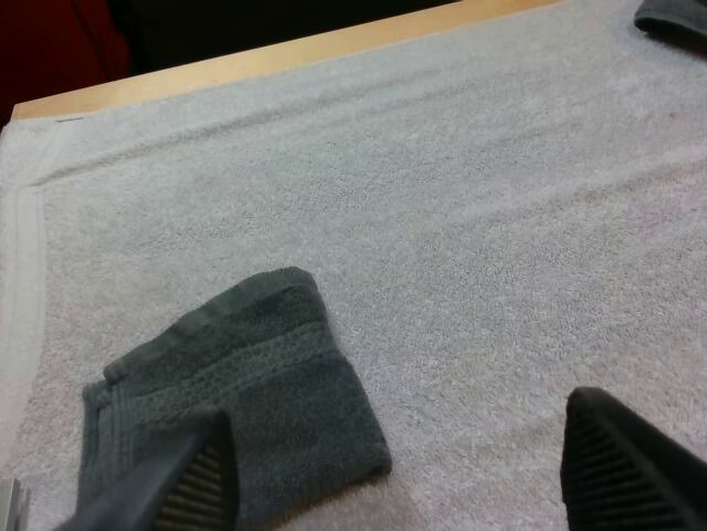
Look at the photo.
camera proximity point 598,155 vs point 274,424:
Point 274,424
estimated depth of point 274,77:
20 in
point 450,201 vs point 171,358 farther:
Point 450,201
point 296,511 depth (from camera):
11 in
